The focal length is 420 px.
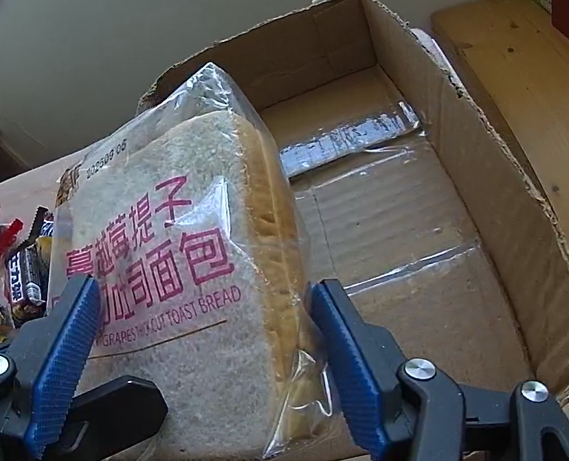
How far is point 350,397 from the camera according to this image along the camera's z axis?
0.288 feet

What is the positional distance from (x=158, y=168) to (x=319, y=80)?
0.210m

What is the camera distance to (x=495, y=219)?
173mm

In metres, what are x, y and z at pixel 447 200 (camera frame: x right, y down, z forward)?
(0.087, -0.013, 0.212)

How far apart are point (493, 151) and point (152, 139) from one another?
131 millimetres

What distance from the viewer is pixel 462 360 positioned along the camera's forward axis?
0.167m

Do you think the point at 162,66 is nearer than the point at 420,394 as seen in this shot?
No

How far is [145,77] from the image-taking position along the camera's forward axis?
0.733 m

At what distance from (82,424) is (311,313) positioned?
0.063 meters

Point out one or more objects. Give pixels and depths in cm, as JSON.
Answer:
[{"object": "cardboard box", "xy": [507, 169], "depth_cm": 14.9}]

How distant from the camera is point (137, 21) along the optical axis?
0.634 metres

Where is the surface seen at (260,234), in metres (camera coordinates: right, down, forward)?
(-0.006, 0.001, 0.100)

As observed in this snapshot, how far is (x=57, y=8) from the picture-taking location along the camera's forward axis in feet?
1.910

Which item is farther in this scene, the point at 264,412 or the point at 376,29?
the point at 376,29

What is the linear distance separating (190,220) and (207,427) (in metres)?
0.050

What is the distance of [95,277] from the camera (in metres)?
0.113

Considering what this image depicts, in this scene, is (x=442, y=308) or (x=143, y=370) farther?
(x=442, y=308)

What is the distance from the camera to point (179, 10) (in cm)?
62.9
